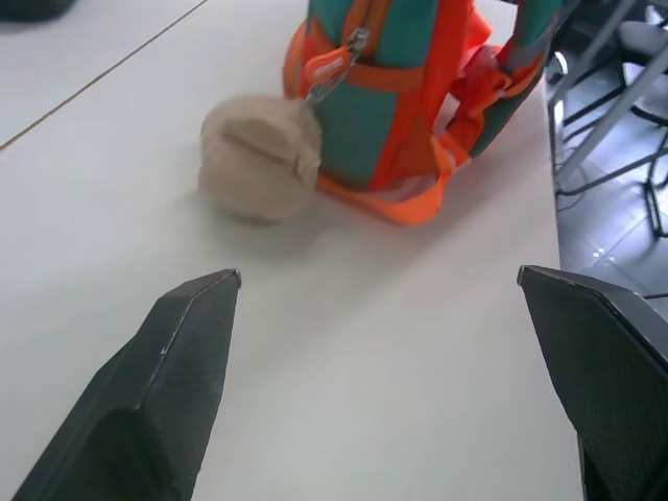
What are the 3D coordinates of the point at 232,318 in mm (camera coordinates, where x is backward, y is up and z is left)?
(-96, -16, 24)

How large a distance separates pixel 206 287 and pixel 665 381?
0.078 metres

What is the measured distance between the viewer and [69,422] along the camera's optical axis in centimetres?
5.7

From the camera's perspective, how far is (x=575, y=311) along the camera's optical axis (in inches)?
3.13

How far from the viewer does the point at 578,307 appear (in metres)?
0.078

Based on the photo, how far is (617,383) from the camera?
0.221ft

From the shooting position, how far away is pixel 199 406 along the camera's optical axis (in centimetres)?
7.3

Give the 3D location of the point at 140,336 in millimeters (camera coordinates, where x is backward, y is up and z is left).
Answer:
(-67, -14, 32)

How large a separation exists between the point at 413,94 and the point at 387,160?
1.85 inches

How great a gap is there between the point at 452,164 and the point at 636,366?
242 millimetres

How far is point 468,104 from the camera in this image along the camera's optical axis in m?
0.289

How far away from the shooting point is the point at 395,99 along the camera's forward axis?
232 mm

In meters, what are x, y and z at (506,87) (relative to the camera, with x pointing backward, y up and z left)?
(-0.277, 0.112, -0.117)

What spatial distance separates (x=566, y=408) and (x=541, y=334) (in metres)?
0.017

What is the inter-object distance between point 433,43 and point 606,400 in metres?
0.196

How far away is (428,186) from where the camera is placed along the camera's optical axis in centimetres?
28.8

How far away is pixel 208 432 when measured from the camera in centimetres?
7.7
